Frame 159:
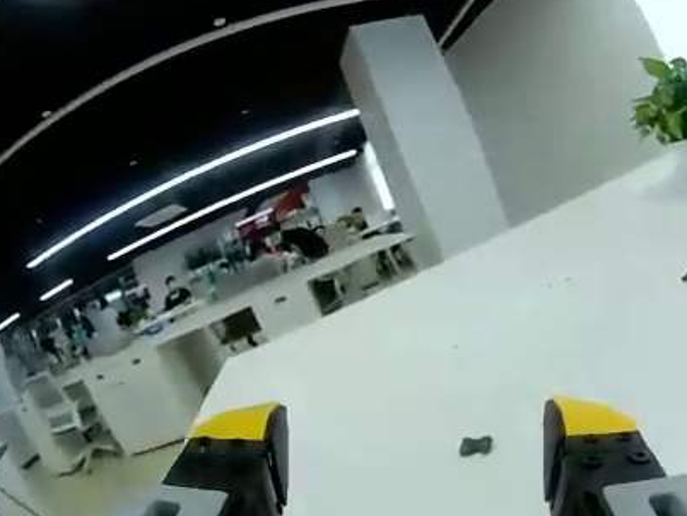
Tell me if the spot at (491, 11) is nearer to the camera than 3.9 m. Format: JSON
{"answer": true}
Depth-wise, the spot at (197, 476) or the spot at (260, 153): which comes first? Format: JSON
{"answer": "spot at (197, 476)"}
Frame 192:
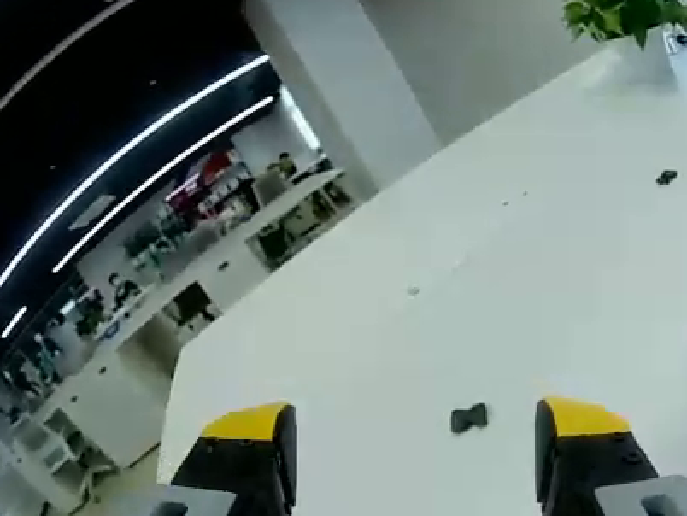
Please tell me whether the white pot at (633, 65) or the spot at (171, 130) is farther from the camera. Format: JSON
{"answer": "spot at (171, 130)"}
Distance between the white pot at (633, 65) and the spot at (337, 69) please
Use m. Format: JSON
{"answer_m": 2.10}
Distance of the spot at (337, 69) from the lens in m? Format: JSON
{"answer_m": 2.34}
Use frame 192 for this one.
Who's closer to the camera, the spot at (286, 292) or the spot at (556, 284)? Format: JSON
{"answer": "spot at (556, 284)"}
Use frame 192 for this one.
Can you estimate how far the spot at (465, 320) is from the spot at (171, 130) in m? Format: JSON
{"answer_m": 4.42}
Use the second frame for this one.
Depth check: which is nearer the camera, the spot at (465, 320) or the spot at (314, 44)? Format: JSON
{"answer": "spot at (465, 320)"}
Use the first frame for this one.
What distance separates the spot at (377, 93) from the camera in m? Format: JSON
{"answer_m": 2.54}
